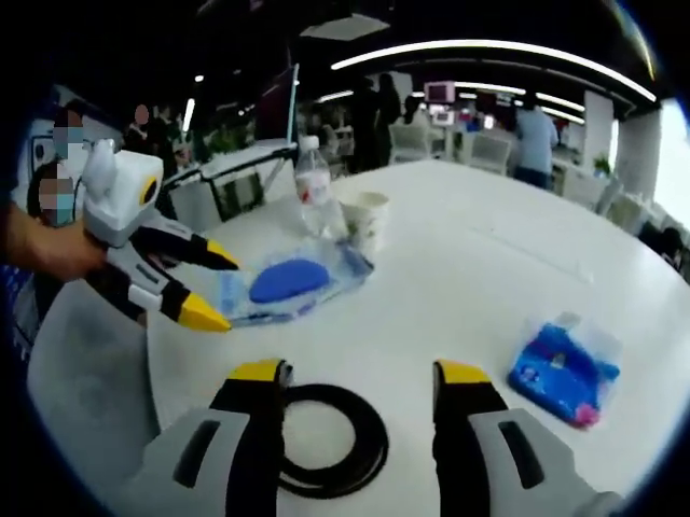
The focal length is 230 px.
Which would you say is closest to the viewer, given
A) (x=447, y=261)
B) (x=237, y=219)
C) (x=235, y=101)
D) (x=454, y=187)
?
(x=447, y=261)

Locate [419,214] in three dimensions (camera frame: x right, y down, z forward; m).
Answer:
(0.138, -0.100, 0.461)

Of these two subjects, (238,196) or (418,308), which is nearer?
(418,308)

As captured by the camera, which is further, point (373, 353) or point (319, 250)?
point (319, 250)

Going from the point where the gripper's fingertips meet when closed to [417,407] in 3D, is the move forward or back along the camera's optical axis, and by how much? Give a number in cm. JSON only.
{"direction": "forward", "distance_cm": 3.4}

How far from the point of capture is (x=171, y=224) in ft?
0.600

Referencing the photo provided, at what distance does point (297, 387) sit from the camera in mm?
178

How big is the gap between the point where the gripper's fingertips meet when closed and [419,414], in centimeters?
8.9

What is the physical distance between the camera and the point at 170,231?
17.6 centimetres

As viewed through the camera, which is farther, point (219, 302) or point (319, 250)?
point (319, 250)

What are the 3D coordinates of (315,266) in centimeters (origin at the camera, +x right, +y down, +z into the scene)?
(-5.5, 0.6, 32.1)

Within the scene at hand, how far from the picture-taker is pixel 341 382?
18.9cm

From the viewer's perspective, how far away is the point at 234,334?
0.237 metres

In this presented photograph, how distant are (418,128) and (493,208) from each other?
212.8 centimetres

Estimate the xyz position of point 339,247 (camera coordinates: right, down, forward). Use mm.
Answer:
(-23, -23, 349)

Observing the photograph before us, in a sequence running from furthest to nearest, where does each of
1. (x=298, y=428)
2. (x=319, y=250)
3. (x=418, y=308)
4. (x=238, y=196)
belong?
(x=238, y=196) > (x=319, y=250) > (x=418, y=308) > (x=298, y=428)

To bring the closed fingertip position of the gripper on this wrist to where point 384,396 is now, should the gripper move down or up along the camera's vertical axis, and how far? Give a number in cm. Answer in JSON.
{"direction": "down", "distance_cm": 6.2}

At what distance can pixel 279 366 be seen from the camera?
0.302 feet

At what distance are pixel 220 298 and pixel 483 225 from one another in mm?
485

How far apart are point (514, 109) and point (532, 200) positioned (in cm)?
273.1

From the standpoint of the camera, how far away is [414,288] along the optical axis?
0.285 meters

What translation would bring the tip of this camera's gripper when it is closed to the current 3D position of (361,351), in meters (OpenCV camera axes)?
(-0.004, 0.034, 0.088)

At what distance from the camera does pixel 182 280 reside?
0.332 metres

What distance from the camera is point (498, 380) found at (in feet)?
0.543

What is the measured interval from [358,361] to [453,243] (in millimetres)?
261

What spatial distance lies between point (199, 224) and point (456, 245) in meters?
1.793

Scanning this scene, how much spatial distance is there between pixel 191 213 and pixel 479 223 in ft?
5.971
